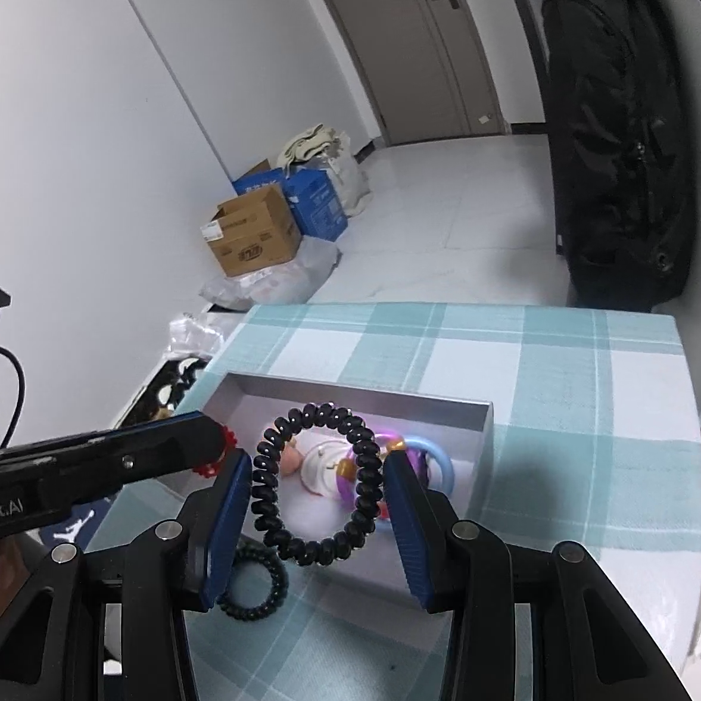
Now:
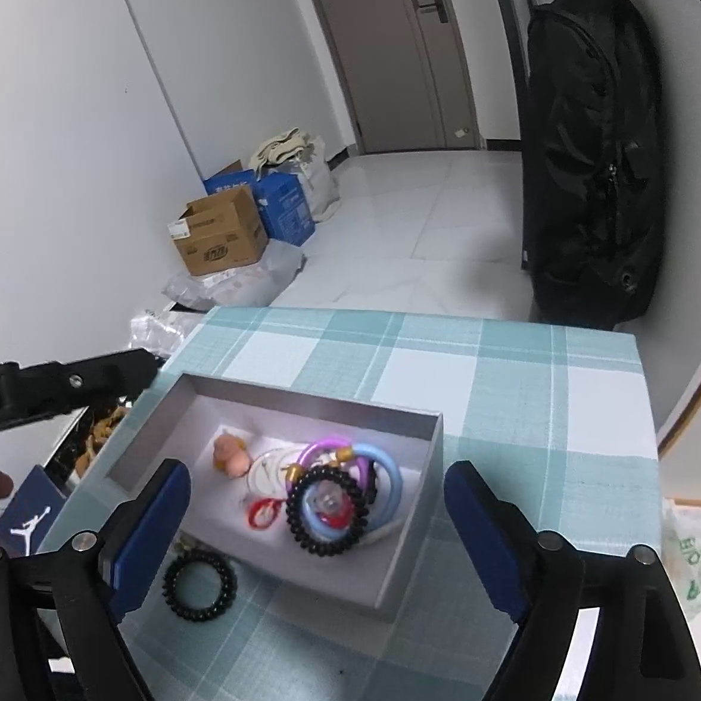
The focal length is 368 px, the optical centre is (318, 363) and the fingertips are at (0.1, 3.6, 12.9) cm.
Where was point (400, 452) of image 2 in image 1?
[451, 444]
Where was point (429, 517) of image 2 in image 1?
[481, 508]
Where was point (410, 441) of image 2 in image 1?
[460, 432]
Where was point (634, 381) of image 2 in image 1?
[676, 363]
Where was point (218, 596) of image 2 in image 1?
[269, 594]
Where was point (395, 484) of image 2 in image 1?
[446, 476]
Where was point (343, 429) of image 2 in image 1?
[392, 422]
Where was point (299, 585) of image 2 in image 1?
[350, 581]
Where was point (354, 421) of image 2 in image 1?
[402, 414]
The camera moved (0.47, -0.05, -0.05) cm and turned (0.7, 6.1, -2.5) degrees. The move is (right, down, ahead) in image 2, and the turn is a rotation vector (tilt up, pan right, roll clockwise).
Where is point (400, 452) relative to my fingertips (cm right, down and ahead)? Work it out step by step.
In image 1: (451, 444)
Lens distortion: small
Without the rotation = (451, 444) rotated by (-0.7, -6.1, 2.5) degrees = (405, 451)
Shift in x = 405 − 400 = 5 px, too small to triangulate
Depth by eye ≈ 20.1 cm
Right of the camera ≈ 4.6 cm
Down from the camera ≈ 5.1 cm
Offset = (right, down, depth) − fingertips = (4.6, 5.1, 20.1) − (0.1, 3.6, 12.9) = (4.5, 1.5, 7.2) cm
Would closing now pinch that exact spot? no
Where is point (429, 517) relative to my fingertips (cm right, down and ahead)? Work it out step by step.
In image 1: (481, 508)
Lens distortion: too large to triangulate
Depth by eye ≈ 18.1 cm
Right of the camera ≈ 6.0 cm
Down from the camera ≈ 8.4 cm
Offset = (right, down, depth) − fingertips = (6.0, 8.4, 18.1) − (0.1, 3.6, 12.9) = (5.9, 4.8, 5.2) cm
Would closing now pinch that exact spot? no
